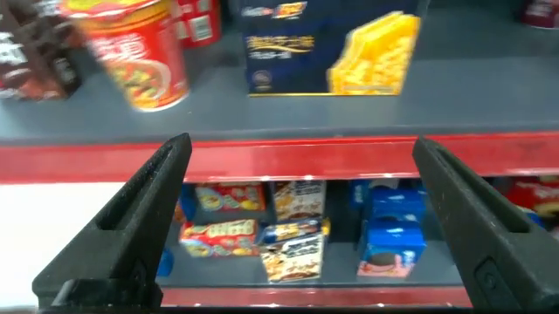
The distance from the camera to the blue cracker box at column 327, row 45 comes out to twenty-six centimetres.
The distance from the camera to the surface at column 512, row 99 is twenty-nine centimetres.
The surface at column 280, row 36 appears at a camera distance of twenty-six centimetres.
